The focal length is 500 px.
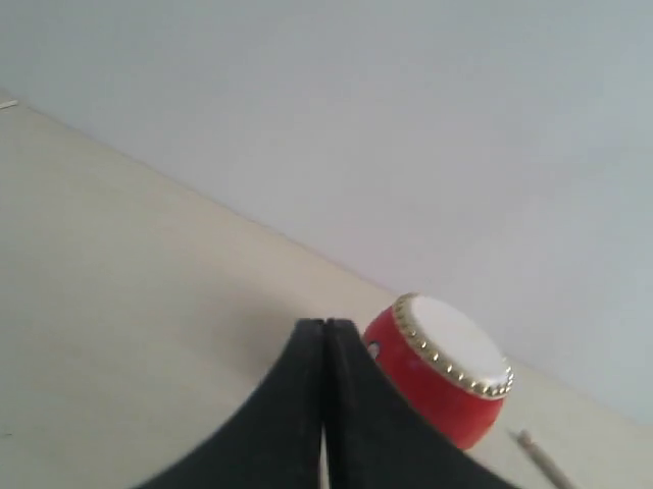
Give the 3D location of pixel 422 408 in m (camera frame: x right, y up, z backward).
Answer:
(0.082, -0.155, -0.420)

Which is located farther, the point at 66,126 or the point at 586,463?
the point at 66,126

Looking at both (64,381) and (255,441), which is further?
(64,381)

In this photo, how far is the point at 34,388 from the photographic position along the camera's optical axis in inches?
13.12

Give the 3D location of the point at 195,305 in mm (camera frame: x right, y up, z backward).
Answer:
(-126, -82, -490)

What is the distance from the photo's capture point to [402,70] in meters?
0.626

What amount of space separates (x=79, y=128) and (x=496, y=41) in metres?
0.549

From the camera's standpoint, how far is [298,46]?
622 mm

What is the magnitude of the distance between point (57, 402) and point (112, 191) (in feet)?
1.038

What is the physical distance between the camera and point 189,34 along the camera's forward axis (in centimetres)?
62.4

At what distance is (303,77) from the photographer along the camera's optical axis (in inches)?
25.06

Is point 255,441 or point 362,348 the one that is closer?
point 255,441

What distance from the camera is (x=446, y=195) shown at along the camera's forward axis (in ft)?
2.252

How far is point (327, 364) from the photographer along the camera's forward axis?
94 mm

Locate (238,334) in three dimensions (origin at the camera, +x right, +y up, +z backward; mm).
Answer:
(-84, -110, -486)

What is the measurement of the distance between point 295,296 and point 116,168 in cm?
28.6

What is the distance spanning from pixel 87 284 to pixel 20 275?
50 millimetres

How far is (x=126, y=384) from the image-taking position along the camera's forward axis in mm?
373

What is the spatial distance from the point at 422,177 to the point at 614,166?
24.4 cm

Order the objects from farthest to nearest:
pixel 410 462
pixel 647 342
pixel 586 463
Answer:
pixel 647 342 → pixel 586 463 → pixel 410 462

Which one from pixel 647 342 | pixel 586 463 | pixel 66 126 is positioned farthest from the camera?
pixel 647 342

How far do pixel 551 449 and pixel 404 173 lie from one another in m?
0.382

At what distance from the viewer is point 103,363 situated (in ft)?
1.242
